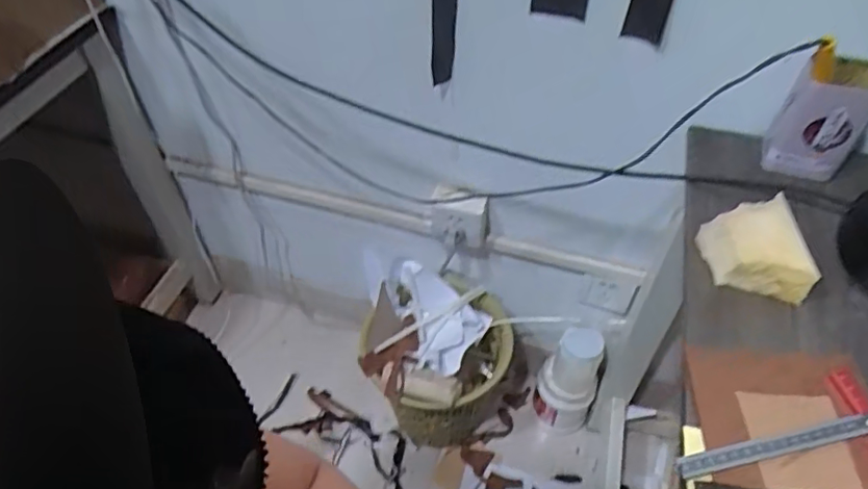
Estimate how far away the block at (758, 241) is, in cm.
55.1
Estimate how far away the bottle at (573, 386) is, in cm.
113.0
